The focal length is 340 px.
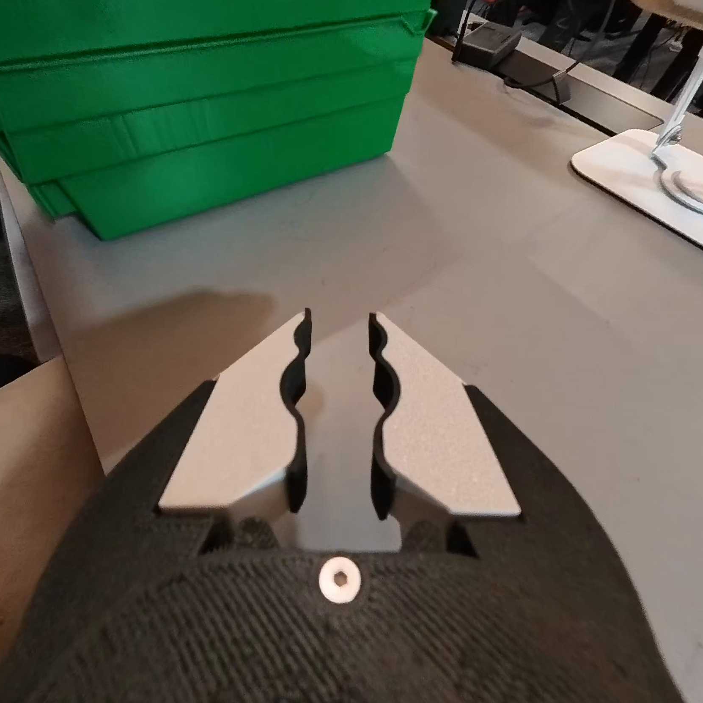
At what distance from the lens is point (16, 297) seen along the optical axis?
102.0 cm

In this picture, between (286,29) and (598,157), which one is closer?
(286,29)

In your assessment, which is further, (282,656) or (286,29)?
(286,29)

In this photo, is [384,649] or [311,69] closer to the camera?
[384,649]

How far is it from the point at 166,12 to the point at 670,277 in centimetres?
38.6

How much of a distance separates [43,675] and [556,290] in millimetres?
306

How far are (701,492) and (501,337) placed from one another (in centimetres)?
13.0

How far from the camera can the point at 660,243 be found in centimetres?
30.6

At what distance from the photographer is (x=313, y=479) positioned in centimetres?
17.2

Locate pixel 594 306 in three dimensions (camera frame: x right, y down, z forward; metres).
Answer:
(0.179, -0.034, 0.257)

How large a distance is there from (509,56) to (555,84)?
0.545 feet

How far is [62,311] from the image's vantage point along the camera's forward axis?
0.205m

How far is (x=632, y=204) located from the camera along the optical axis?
1.083 ft

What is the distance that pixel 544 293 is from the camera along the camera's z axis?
259 millimetres

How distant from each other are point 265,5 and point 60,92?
11.8 cm

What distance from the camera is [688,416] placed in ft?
0.708

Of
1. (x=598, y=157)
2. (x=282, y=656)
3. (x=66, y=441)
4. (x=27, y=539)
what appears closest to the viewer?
(x=282, y=656)

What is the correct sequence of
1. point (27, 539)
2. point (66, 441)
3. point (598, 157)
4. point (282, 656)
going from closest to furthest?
point (282, 656), point (27, 539), point (66, 441), point (598, 157)

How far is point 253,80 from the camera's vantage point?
20.9 cm

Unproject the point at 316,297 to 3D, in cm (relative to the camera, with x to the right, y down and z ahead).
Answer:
(-2.5, -3.8, 23.3)

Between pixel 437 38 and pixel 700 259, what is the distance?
1.648ft

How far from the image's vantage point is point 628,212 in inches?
12.91

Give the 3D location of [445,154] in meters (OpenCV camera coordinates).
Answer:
(0.096, -0.204, 0.350)
